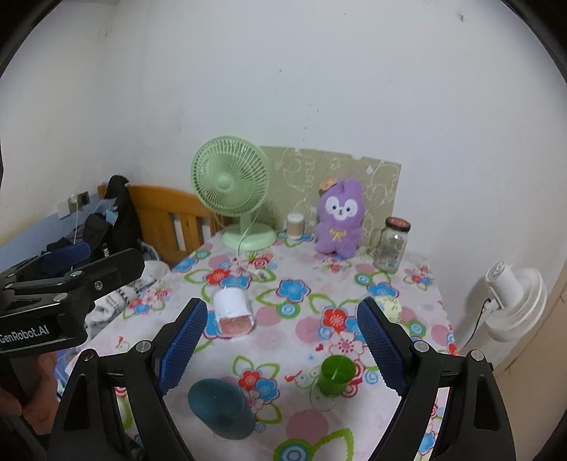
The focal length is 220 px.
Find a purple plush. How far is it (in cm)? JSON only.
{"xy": [341, 205], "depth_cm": 59.0}
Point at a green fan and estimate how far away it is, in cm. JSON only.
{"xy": [229, 168], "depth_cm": 49.4}
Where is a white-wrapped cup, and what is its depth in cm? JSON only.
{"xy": [233, 314], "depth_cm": 34.1}
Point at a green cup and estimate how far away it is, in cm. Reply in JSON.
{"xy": [337, 368], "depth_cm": 29.1}
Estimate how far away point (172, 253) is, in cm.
96.6
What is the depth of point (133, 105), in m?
0.705
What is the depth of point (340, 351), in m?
0.340
